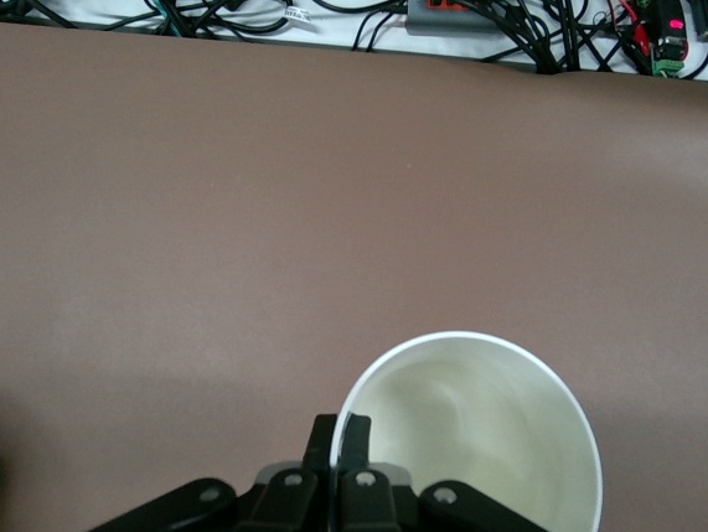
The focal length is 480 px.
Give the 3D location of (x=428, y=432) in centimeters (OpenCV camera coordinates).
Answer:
(3.1, 7.0, 20.0)

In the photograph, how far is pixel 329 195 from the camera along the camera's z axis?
42.9 cm

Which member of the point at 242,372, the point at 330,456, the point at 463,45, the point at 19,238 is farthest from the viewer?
the point at 463,45

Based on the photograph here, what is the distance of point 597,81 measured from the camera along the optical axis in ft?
1.488

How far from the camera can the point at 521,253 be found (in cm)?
41.5

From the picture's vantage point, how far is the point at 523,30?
18.00 inches

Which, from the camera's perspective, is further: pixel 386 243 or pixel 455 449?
pixel 386 243

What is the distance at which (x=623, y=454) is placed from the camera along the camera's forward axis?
374mm

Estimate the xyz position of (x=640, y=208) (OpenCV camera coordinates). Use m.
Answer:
(0.259, -0.052, 0.424)

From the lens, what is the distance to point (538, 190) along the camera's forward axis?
1.405 ft

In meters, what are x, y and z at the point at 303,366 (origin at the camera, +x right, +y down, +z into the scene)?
(-0.041, 0.082, 0.394)

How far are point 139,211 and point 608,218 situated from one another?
41.5 centimetres

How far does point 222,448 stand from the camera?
0.379 m

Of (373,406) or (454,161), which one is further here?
(454,161)

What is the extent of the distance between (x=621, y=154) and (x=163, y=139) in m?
0.421

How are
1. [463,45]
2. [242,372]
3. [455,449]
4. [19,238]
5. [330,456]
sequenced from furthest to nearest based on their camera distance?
[463,45] → [19,238] → [242,372] → [455,449] → [330,456]

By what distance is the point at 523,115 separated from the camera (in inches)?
17.54

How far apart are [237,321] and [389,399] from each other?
231 millimetres

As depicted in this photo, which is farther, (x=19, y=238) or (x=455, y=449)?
(x=19, y=238)

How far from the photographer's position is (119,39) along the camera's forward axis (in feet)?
1.538

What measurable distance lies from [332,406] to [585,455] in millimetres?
265

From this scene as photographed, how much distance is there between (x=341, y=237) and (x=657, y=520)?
0.341 metres

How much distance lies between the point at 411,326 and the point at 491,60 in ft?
0.899
